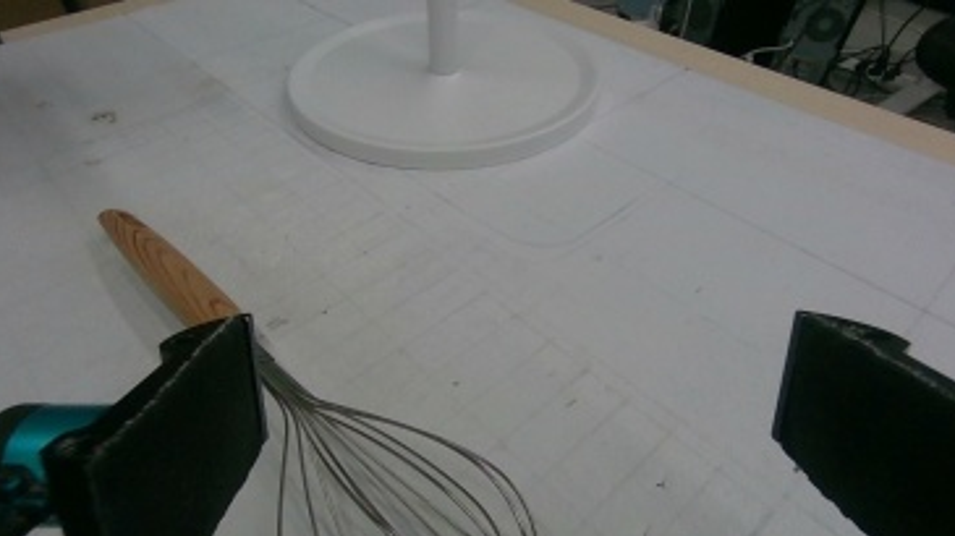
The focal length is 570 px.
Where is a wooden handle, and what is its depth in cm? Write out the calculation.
Location: (194, 296)
Opposite edges: (149, 284), (179, 254)
Size in the image = sqrt((179 - 149)**2 + (284 - 254)**2) = 42 px
Physical size ~ 1.7 cm
Depth = focal length * physical size / size in the image = 570 * 1.7 / 42 = 23.1 cm
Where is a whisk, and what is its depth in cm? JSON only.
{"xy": [414, 516], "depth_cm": 18.2}
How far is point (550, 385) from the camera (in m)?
0.216
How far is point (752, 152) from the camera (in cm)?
32.6
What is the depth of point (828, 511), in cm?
18.0
